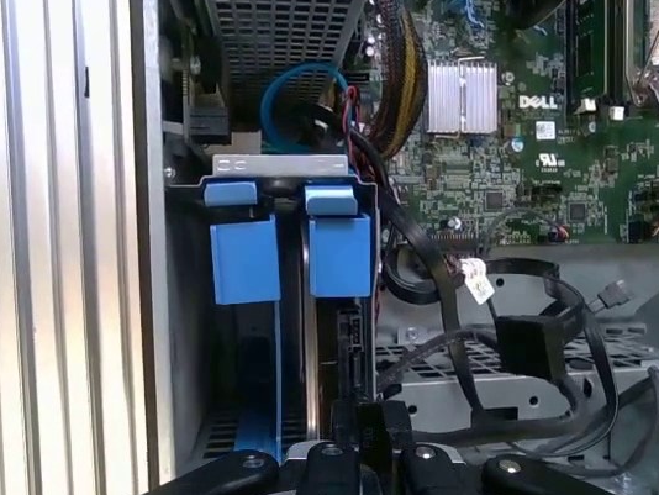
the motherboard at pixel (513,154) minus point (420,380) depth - 8.6cm
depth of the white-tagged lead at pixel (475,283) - 21.5cm
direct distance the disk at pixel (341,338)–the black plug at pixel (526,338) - 7.0cm
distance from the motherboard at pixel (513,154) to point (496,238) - 5.4cm
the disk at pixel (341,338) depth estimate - 16.8cm
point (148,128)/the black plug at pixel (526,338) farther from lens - point (148,128)
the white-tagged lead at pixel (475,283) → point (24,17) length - 31.0cm
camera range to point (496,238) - 31.3cm
